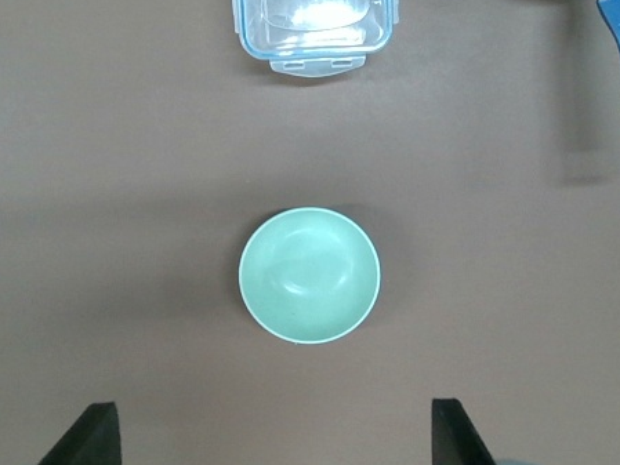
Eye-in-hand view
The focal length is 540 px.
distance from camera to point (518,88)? 52.3 cm
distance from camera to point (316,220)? 53.2 cm
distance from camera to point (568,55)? 51.6 cm
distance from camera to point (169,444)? 59.7 cm
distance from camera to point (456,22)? 51.0 cm
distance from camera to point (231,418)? 59.1 cm
